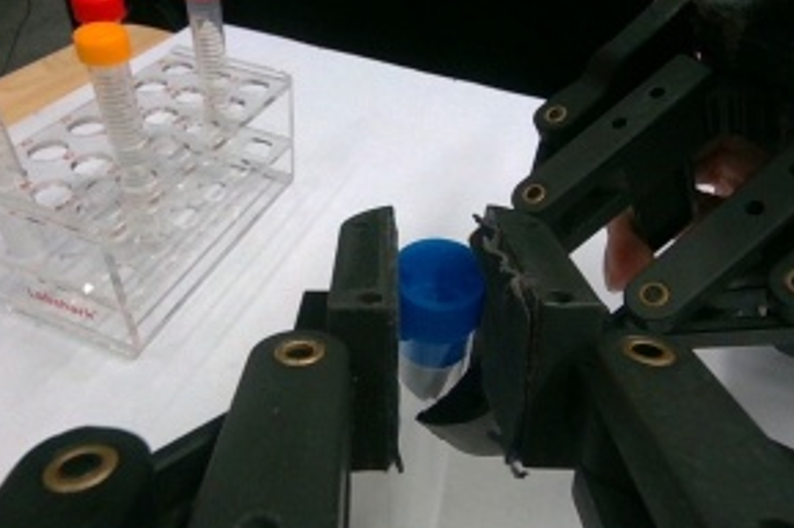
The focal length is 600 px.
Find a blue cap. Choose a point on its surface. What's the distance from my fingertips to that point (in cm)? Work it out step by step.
Where the fingertips would meet: pixel (432, 279), depth ≈ 11.4 cm
Blue cap: pixel (440, 276), depth ≈ 9.3 cm
Forward = object depth - fingertip depth = 9.3 - 11.4 = -2.1 cm
Right of the fingertips ≈ 0.0 cm
Down from the fingertips ≈ -0.2 cm
Distance = √(forward² + right² + down²) = √((-2.1)² + 0.0² + (-0.2)²) = 2.1 cm
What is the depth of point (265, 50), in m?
0.523
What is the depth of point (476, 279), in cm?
9.3
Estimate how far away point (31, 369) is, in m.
0.261
